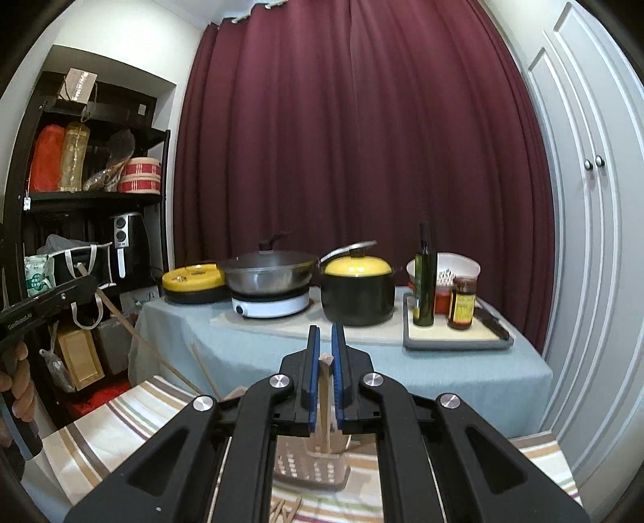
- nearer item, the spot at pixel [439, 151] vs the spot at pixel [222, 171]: spot at pixel [439, 151]
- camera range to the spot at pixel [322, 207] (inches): 40.3
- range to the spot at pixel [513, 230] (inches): 27.5
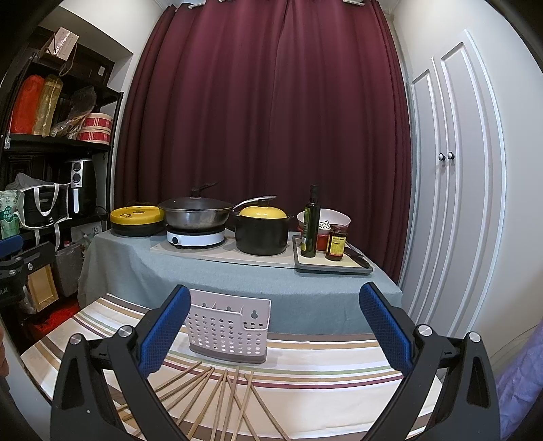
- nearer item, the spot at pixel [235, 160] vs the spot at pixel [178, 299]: spot at pixel [178, 299]
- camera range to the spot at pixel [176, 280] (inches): 25.5
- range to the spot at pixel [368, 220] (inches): 42.2
